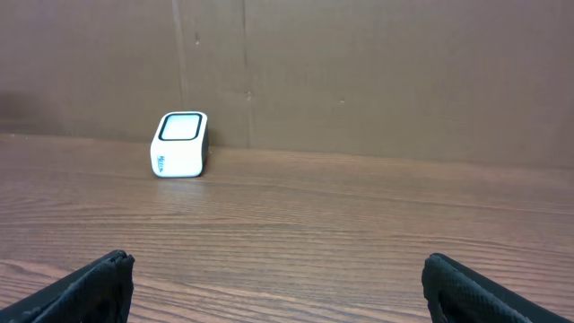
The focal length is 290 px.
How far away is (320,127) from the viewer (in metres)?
0.616

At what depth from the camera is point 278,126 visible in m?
0.629

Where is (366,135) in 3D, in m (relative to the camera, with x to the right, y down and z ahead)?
(0.171, -0.051, 0.607)

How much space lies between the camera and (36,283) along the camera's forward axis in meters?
0.312

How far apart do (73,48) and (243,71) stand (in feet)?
1.269

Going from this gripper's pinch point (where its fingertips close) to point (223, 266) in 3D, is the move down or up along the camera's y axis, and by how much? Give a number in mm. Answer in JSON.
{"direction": "down", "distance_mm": 88}

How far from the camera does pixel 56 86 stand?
67.7cm

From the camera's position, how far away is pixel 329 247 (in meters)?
0.367

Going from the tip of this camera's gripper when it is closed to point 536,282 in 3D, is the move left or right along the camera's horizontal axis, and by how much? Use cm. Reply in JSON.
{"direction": "right", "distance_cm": 27.8}

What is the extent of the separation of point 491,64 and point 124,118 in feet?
2.532

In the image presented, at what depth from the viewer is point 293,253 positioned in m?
0.357

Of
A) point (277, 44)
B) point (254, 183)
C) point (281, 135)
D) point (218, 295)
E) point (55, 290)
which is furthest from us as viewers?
point (281, 135)

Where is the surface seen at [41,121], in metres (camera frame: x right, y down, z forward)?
(-0.612, -0.097, 0.726)

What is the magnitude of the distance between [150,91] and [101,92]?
0.406ft

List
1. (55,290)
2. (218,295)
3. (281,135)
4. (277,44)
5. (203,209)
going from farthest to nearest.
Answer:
(281,135) → (277,44) → (203,209) → (218,295) → (55,290)

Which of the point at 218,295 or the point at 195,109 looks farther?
the point at 195,109

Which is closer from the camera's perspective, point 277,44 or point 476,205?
point 476,205

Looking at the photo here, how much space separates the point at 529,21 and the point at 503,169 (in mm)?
265

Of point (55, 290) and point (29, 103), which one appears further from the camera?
point (29, 103)

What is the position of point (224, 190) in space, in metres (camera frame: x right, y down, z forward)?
(-0.100, 0.051, 0.488)

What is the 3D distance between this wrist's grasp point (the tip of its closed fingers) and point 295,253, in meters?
0.274

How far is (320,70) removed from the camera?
56.7 centimetres

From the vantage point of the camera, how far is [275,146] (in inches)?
25.56

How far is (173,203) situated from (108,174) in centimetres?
18.2

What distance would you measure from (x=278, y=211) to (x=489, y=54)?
0.463 meters

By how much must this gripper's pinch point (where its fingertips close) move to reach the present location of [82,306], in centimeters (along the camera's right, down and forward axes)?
(-4.9, 0.1, -2.4)

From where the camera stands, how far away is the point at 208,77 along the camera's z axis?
1.992 ft
